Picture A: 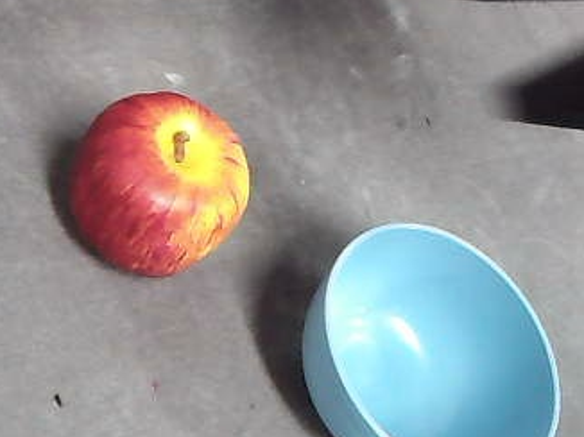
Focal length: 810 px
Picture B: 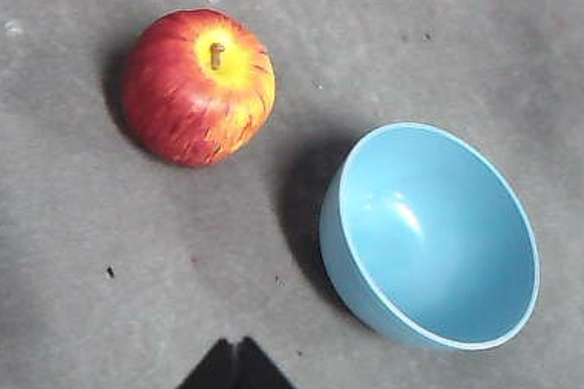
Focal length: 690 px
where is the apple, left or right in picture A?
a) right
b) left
b
